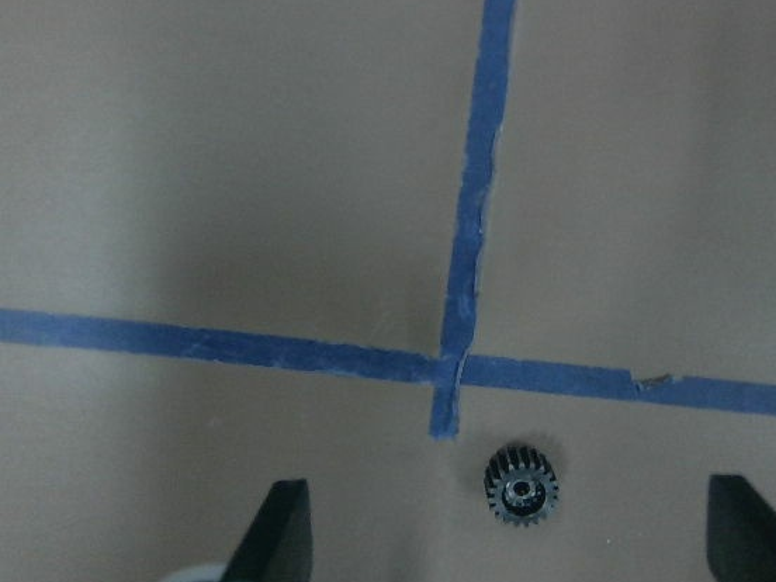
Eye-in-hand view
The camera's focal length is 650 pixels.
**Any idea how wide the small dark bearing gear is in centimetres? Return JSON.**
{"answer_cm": 2.2}

